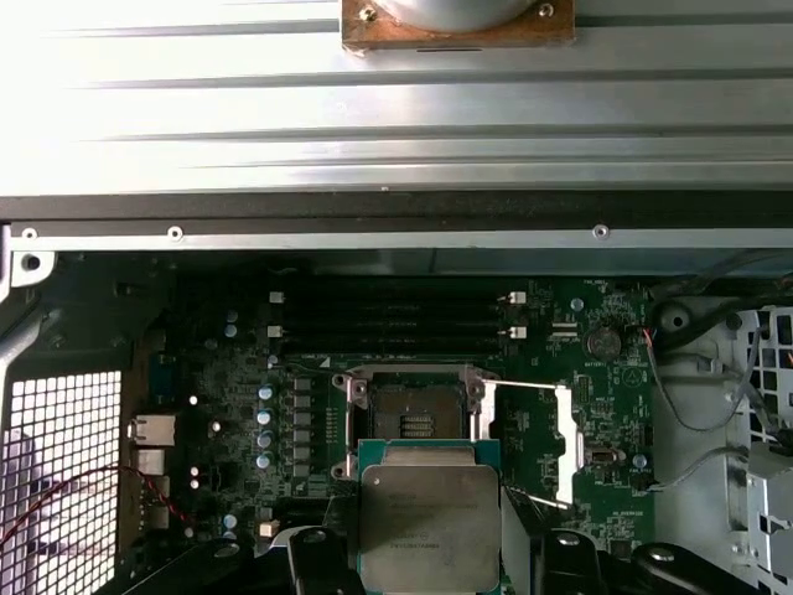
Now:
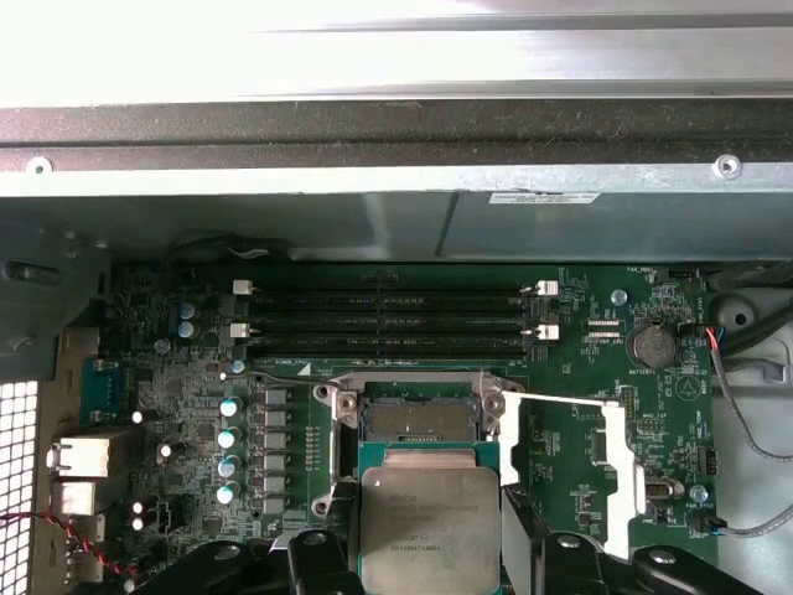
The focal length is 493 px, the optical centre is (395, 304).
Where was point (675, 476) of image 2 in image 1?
[621, 447]
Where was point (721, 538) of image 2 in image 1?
[656, 494]
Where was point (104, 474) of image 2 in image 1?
[171, 443]
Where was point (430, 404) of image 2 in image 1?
[425, 390]
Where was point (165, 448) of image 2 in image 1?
[215, 424]
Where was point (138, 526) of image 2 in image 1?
[195, 485]
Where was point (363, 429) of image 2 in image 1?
[372, 410]
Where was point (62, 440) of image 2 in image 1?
[138, 417]
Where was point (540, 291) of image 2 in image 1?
[512, 300]
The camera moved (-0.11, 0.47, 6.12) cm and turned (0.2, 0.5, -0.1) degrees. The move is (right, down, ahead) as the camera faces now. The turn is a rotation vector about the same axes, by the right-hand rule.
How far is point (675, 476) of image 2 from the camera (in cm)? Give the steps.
In image 1: (621, 447)
Lens distortion: small
Without the rotation = (621, 447) rotated by (-0.2, -0.5, 0.1) degrees = (616, 449)
Disparity in x = 616 − 675 = -59 px
Pixels from centre = 616 − 395 = 221 px
Depth = (focal length × move right − pixels from centre × move ahead) ÷ disparity = (493 × (-0.11) − 221 × 6.12) ÷ (-59) = (-54.23 − 1352.52) ÷ (-59) = -1406.75 ÷ (-59) = 23.8 cm
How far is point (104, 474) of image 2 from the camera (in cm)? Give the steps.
In image 1: (171, 443)
Lens distortion: small
Without the rotation = (171, 443) rotated by (-0.2, -0.5, 0.1) degrees = (165, 445)
Disparity in x = 165 − 104 = 61 px
Pixels from centre = 165 − 395 = -230 px
Depth = (focal length × move right − pixels from centre × move ahead) ÷ disparity = (493 × (-0.11) − (-230) × 6.12) ÷ 61 = (-54.23 − (-1407.6)) ÷ 61 = 1353.37 ÷ 61 = 22.2 cm
